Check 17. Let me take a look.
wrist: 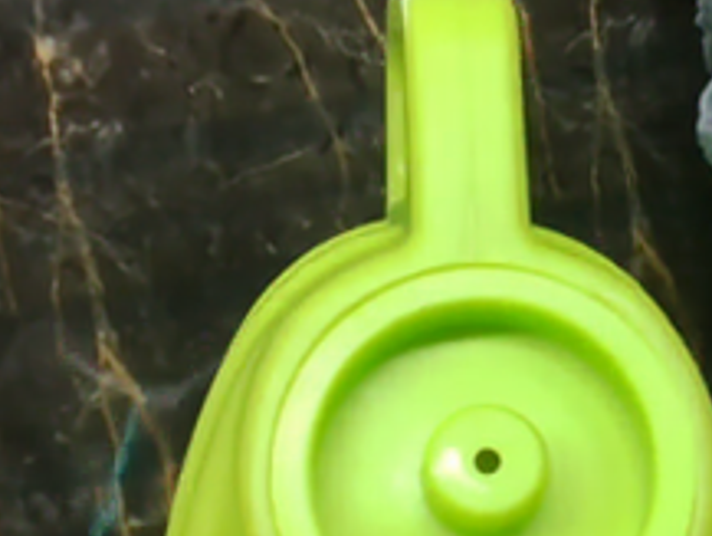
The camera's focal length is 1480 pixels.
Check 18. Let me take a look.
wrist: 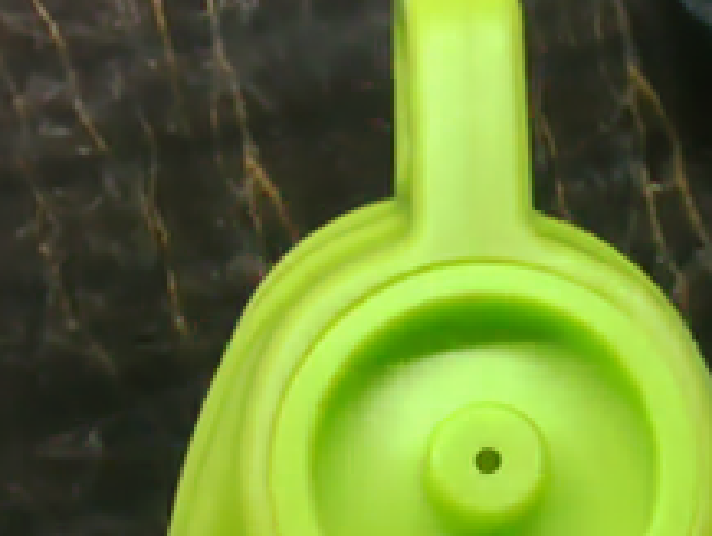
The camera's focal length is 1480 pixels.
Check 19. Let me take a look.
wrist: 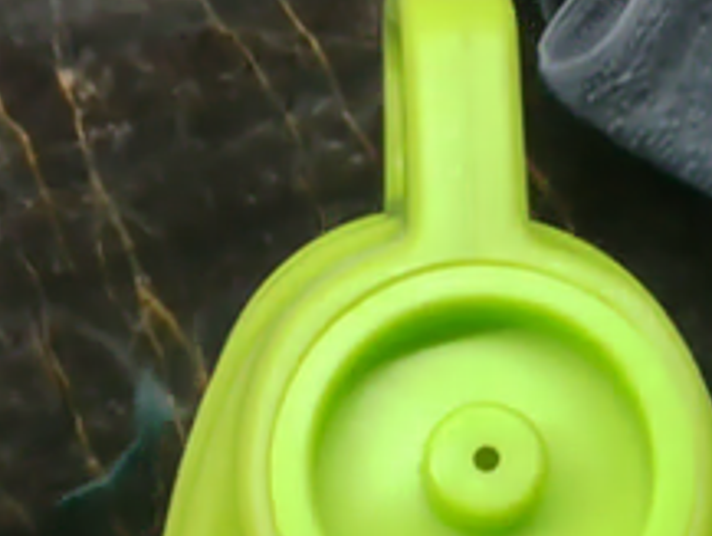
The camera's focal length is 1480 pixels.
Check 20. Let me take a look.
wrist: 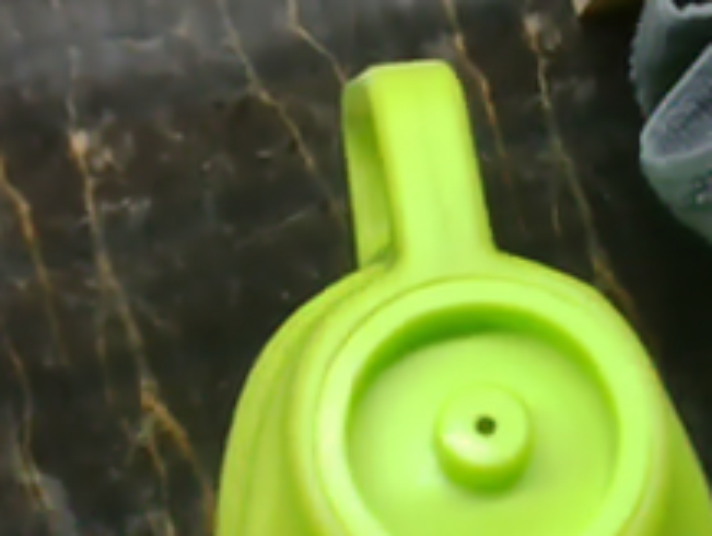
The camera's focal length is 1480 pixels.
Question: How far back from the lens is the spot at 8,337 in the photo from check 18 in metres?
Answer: 0.551

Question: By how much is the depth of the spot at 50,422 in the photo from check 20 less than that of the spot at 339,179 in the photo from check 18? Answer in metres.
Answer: 0.094

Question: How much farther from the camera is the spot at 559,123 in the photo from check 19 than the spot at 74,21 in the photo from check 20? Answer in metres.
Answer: 0.087

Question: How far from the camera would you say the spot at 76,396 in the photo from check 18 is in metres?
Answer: 0.548

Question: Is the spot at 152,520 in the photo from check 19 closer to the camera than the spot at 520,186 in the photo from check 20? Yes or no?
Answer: No.

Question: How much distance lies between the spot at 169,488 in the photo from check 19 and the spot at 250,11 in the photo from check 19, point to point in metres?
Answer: 0.176

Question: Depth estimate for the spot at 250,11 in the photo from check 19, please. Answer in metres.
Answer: 0.551

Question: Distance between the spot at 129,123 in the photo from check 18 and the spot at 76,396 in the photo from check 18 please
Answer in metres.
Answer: 0.101

